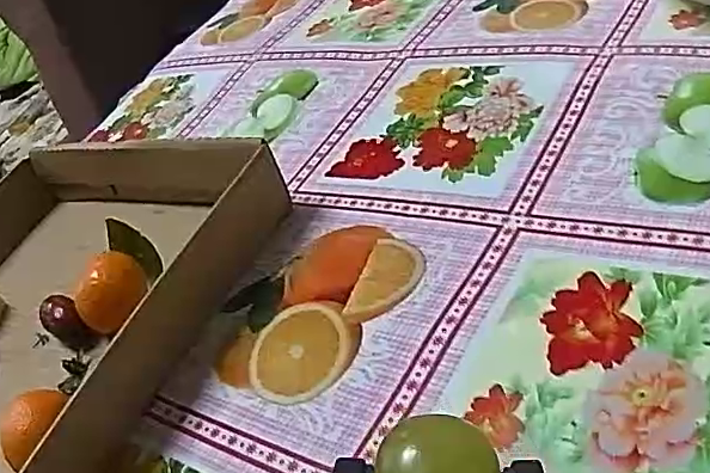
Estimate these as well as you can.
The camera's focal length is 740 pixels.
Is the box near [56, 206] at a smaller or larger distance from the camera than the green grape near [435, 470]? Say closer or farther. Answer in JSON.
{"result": "farther"}
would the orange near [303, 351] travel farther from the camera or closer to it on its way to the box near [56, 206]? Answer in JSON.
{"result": "farther"}
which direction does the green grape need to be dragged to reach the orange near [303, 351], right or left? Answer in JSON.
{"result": "left"}
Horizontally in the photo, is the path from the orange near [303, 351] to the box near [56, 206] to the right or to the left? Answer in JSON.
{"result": "left"}
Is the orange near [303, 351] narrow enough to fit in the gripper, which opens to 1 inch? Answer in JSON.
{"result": false}
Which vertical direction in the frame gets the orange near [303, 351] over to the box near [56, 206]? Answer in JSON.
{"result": "up"}
